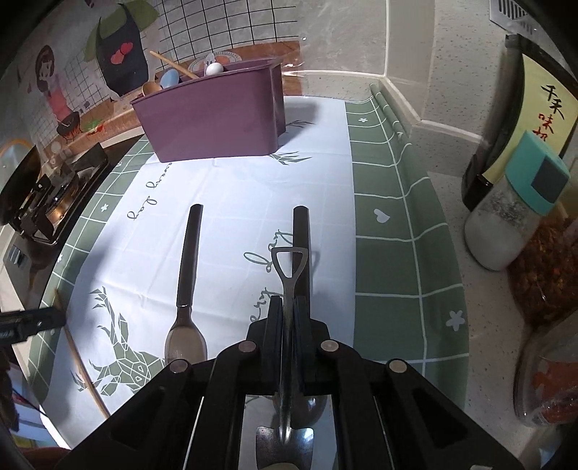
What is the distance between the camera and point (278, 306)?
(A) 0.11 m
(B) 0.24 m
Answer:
(A) 0.11 m
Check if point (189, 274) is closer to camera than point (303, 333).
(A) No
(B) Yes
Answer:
(A) No
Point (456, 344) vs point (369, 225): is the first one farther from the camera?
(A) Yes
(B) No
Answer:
(B) No
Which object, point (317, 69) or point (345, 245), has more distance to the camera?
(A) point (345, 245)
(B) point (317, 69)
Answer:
(B) point (317, 69)
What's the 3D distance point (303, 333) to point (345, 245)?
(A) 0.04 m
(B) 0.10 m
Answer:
(B) 0.10 m
